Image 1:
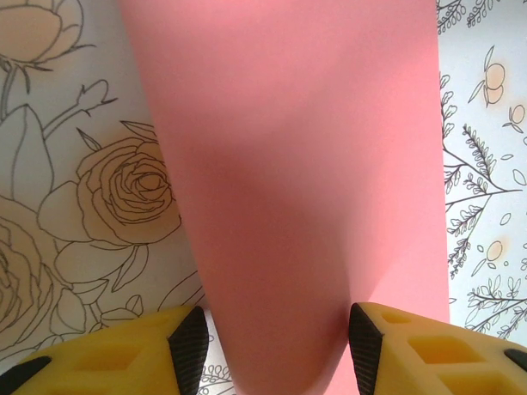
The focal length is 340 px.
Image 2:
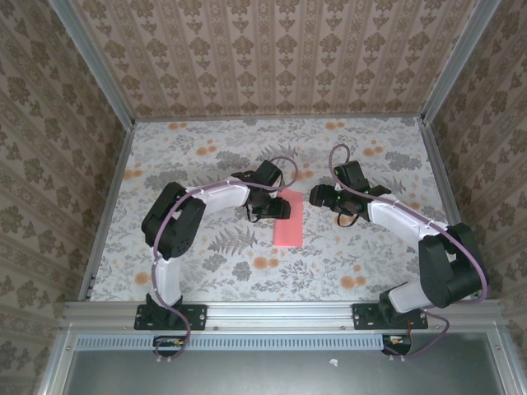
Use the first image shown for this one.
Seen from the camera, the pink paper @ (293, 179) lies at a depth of 3.3 inches.
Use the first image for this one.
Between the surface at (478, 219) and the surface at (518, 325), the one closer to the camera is the surface at (478, 219).
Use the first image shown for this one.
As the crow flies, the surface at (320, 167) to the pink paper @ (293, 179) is 0.3 inches.
